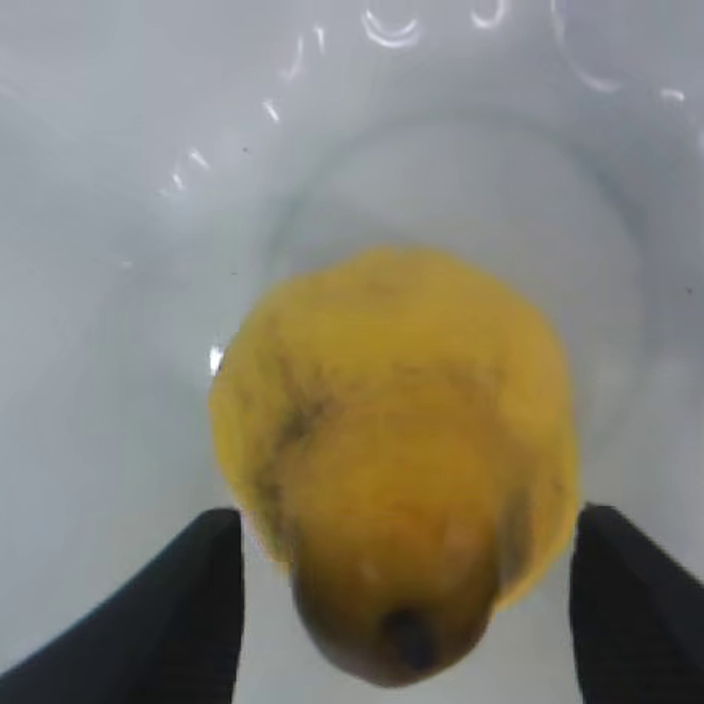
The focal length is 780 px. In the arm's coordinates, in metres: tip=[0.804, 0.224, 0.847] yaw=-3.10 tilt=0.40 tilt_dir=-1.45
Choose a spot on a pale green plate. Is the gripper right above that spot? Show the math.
Pale green plate: at (27, 272)
Going straight down, the gripper lands at: (408, 563)
Offset right in the image ≈ -0.085 m
Offset up in the image ≈ 0.051 m
Image right, in the arm's axes = (cos(yaw), sin(yaw)) = (cos(-3.10), sin(-3.10)) = (-0.999, -0.042)
Image up, in the arm's axes = (-sin(yaw), cos(yaw)) = (0.042, -0.999)
Move = offset right × image right + offset up × image up = -0.085 × (-0.999, -0.042) + 0.051 × (0.042, -0.999) = (0.087, -0.047) m
New position = tip + move = (0.804, 0.224) + (0.087, -0.047) = (0.891, 0.177) m
Length of the move = √(0.087² + (-0.047)²) = 0.099 m
Lined up (within 0.02 m)? 0.099 ≥ 0.02, so no
